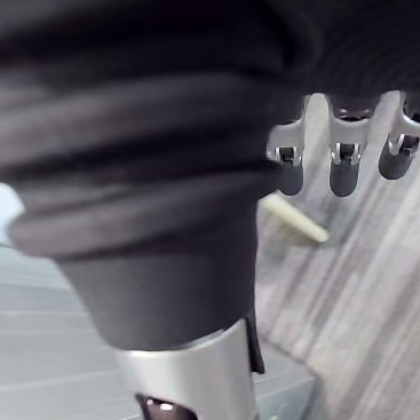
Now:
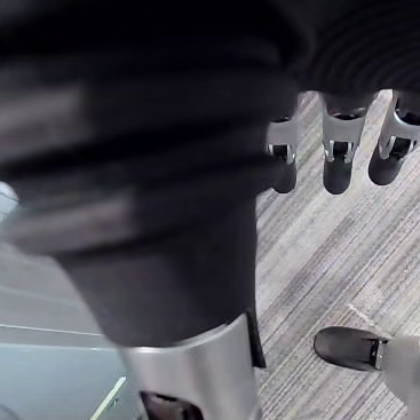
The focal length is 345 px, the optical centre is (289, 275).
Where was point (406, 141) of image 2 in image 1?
on the gripper
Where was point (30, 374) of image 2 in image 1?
out of view
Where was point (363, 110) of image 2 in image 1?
on the gripper
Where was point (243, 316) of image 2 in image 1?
on the gripper
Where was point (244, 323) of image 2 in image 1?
on the gripper
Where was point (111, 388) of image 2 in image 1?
out of view
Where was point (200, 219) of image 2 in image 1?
on the gripper
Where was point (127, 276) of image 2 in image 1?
on the gripper
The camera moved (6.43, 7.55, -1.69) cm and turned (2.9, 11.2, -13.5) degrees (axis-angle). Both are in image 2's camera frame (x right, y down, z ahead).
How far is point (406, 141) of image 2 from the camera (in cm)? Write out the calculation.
Same point in image 1: it moves with the camera, so can't triangulate
Depth ≈ 14.8 cm
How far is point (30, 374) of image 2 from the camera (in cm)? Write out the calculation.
Same point in image 1: out of view, so can't triangulate
Depth ≈ 37.0 cm
